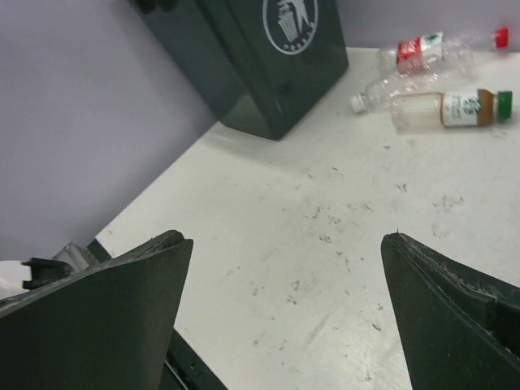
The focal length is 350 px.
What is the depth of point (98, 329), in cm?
8.0
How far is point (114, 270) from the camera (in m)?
0.09
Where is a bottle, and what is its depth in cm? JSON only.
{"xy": [457, 109], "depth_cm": 51.3}
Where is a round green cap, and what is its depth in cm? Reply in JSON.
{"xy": [503, 93], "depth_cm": 49.5}
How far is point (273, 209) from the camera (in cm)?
58.6
